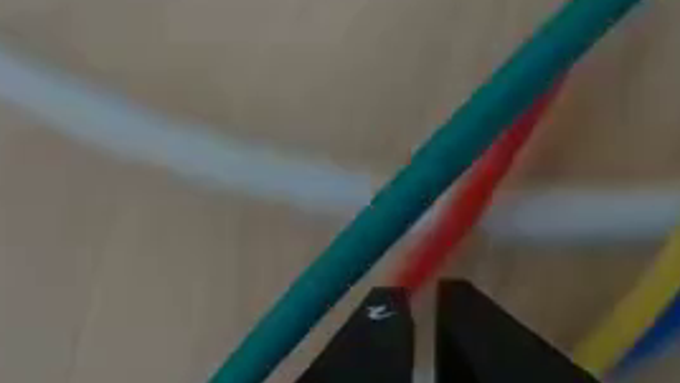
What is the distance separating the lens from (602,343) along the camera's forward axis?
0.116 metres

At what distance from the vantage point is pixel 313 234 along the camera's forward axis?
0.129 m

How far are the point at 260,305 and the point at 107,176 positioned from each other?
34mm

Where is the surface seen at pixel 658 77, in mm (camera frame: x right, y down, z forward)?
(44, -16, 114)

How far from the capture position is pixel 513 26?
117 millimetres

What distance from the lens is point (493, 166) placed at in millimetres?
118

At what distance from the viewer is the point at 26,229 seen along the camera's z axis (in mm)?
142

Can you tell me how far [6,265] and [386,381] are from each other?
0.093 meters

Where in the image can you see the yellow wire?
[648, 308]

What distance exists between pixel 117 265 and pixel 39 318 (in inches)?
0.74

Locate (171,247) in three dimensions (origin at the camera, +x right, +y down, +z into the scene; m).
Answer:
(-0.028, 0.009, 0.136)

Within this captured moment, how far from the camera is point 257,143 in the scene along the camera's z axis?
129 mm

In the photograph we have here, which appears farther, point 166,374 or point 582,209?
point 166,374

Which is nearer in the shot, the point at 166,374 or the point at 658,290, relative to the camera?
the point at 658,290

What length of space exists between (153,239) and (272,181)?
0.077ft

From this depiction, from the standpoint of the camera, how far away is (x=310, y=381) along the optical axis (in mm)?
76

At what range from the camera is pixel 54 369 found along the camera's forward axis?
0.473 ft
